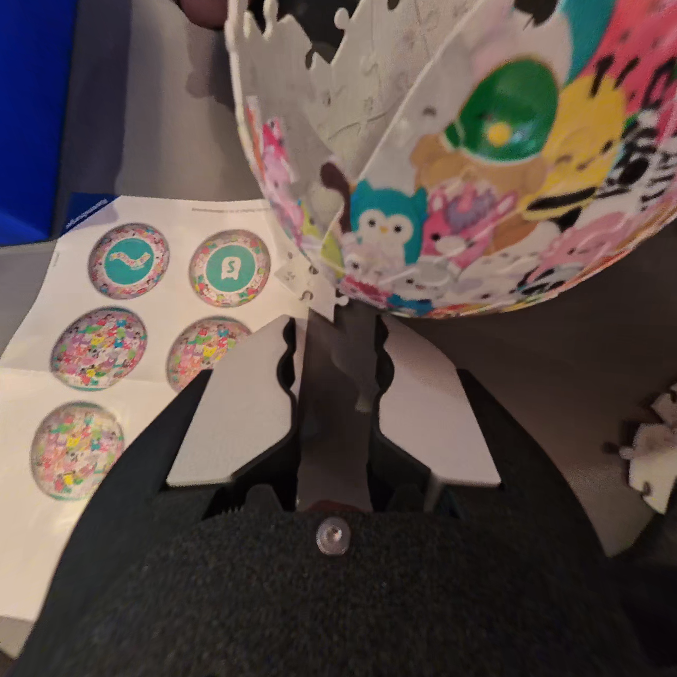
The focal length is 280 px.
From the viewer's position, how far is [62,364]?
14.6cm

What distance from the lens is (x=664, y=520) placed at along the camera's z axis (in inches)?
4.83

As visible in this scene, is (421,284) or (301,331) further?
(301,331)

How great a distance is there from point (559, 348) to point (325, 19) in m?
0.217

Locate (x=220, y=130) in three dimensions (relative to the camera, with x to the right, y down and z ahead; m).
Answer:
(-0.073, -0.128, 0.175)

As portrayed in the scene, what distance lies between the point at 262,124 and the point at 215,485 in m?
0.079

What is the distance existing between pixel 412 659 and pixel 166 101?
26.9 centimetres

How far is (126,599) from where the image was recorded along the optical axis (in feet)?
0.138

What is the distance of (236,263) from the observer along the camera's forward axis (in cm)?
15.6

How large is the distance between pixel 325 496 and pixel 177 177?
19.5cm

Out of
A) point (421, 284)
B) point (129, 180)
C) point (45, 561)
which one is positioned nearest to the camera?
point (421, 284)

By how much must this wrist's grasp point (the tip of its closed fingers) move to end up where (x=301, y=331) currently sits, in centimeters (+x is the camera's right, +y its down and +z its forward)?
(-1.8, 0.6, 0.4)

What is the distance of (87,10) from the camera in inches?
7.87

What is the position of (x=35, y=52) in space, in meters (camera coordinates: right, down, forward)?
(-0.175, -0.165, 0.164)

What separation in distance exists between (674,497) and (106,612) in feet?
0.662

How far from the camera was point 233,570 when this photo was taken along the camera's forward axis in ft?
0.147

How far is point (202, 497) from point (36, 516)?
144 mm

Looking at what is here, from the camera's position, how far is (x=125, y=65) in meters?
0.188

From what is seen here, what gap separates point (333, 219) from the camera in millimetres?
60

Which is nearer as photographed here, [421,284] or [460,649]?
[460,649]

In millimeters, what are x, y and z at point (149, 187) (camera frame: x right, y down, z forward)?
(-112, -90, 168)

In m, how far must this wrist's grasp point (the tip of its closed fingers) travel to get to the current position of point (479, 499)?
0.100

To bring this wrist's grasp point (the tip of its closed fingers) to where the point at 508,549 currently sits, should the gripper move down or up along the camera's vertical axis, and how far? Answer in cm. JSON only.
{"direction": "down", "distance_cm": 4.7}

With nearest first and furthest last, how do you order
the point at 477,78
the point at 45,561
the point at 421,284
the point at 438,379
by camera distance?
the point at 477,78 → the point at 421,284 → the point at 438,379 → the point at 45,561

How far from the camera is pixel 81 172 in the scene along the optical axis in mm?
172

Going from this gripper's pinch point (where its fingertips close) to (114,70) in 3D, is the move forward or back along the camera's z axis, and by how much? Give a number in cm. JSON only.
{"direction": "forward", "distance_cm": 4.4}

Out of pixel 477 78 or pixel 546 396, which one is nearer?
pixel 477 78
